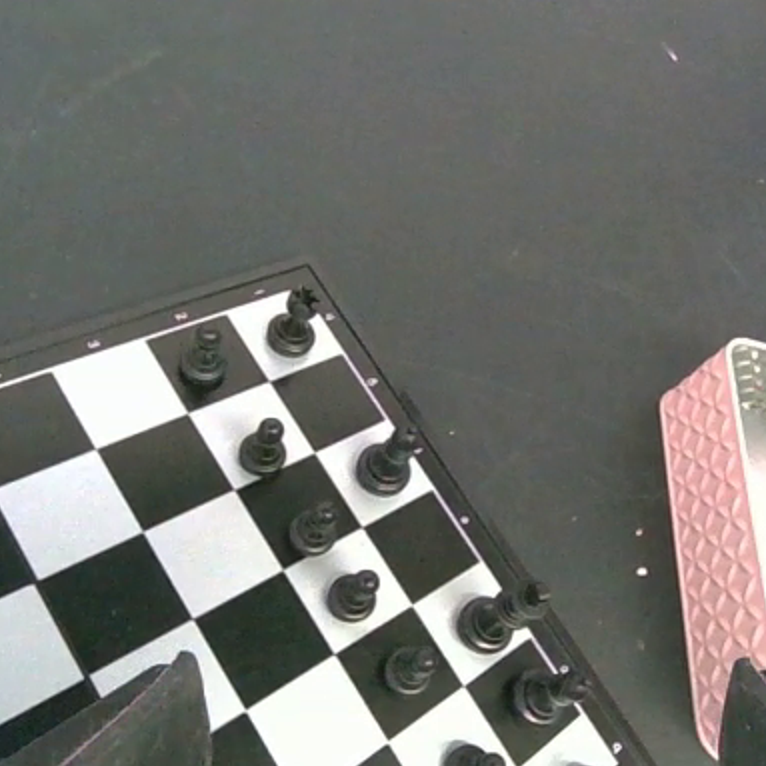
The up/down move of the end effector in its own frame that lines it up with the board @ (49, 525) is 52 millimetres down.
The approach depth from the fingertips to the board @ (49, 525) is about 125 millimetres.
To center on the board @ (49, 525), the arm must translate left.
